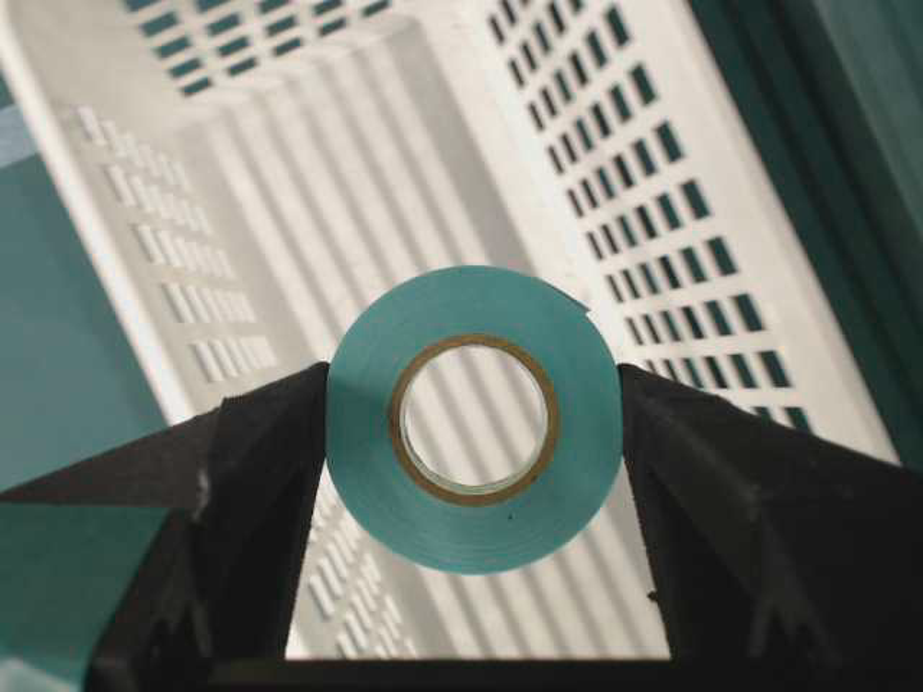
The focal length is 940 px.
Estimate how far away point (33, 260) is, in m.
0.314
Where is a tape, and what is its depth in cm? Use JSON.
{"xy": [476, 526], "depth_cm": 15.7}
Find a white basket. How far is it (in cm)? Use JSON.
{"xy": [289, 188], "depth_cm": 32.0}
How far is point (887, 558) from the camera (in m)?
0.080
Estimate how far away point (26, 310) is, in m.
0.314
